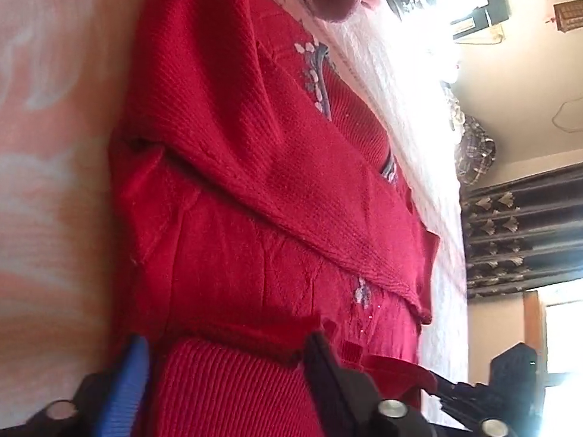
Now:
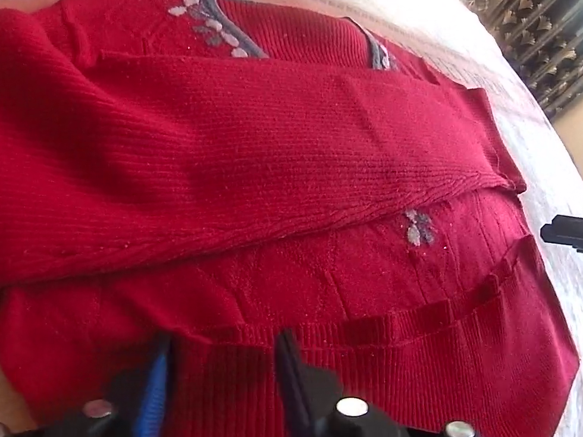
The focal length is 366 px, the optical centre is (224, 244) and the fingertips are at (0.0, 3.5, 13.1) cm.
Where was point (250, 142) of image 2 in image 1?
[309, 170]
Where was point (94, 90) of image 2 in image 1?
[258, 68]
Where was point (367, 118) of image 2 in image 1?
[368, 204]
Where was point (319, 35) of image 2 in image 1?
[366, 130]
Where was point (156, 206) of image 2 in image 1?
[247, 167]
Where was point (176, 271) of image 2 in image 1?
[241, 214]
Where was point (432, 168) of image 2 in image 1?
[386, 262]
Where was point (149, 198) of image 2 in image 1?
[246, 159]
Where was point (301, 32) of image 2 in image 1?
[356, 120]
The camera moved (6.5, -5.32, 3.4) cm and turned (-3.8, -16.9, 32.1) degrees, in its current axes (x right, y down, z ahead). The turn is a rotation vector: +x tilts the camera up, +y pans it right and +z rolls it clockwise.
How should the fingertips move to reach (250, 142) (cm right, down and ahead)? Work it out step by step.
Match in image 1: (309, 170)
Lens distortion: small
Without the rotation = (309, 170) rotated by (3.8, 16.9, -32.1) degrees = (362, 67)
Parallax in x = 362 - 250 = 112 px
Pixels from centre = 362 - 224 = 138 px
Depth = (focal length · move right - pixels from centre · move ahead) / parallax = (366 · 6.5 - 138 · 3.4) / 112 = (2379 - 469.2) / 112 = 1909.8 / 112 = 17.1 cm
Right of the camera ≈ 1.3 cm
Down from the camera ≈ -4.9 cm
Offset = (right, down, depth) - fingertips = (1.3, -4.9, 17.1) - (0.0, 3.5, 13.1) = (1.3, -8.4, 4.0) cm
If I closed now, would that point be between the fingertips? no
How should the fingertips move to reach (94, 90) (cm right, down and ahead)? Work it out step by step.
Match in image 1: (258, 68)
Lens distortion: noticeable, but triangulation still works here
Without the rotation = (258, 68) rotated by (3.8, 16.9, -32.1) degrees = (254, 11)
Parallax in x = 254 - 94 = 160 px
Pixels from centre = 254 - 224 = 30 px
Depth = (focal length · move right - pixels from centre · move ahead) / parallax = (366 · 6.5 - 30 · 3.4) / 160 = (2379 - 102) / 160 = 2277 / 160 = 14.2 cm
Right of the camera ≈ -5.6 cm
Down from the camera ≈ -6.7 cm
Offset = (right, down, depth) - fingertips = (-5.6, -6.7, 14.2) - (0.0, 3.5, 13.1) = (-5.6, -10.2, 1.1) cm
If I closed now, would that point be between the fingertips? no
